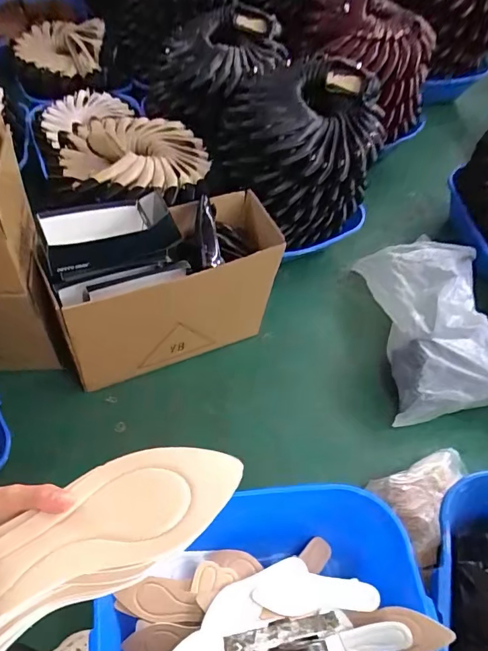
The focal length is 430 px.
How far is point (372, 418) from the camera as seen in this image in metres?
1.517

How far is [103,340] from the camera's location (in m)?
1.332

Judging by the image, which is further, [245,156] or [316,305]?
[316,305]

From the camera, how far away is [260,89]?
151.3 cm

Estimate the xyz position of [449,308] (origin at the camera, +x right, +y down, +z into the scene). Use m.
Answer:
(0.644, -0.016, 1.599)

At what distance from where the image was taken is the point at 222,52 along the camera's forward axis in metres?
1.820

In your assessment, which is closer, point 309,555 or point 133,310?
point 309,555

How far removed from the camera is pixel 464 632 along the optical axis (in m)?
0.737

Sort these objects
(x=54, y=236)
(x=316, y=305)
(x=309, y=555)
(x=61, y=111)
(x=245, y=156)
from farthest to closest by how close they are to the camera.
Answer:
1. (x=61, y=111)
2. (x=316, y=305)
3. (x=245, y=156)
4. (x=54, y=236)
5. (x=309, y=555)

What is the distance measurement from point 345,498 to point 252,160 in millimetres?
1120

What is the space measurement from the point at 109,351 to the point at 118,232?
1.169 ft

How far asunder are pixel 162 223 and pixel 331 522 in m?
0.888

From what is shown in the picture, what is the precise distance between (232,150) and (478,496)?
125.7 centimetres

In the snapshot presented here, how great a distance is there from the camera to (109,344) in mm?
1354

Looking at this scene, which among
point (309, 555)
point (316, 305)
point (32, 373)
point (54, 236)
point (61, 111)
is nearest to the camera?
point (309, 555)

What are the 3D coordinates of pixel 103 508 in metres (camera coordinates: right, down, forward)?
(-0.094, 0.123, 0.261)

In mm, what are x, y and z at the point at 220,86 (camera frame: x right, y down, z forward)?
(-114, -809, 1833)

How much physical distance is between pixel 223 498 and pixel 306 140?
144.7cm

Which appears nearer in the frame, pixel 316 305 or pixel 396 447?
pixel 396 447

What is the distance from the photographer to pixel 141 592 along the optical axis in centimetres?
68.4

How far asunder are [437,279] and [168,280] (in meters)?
0.957

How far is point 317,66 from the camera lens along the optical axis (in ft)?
5.336

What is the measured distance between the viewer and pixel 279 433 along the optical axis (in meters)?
1.544
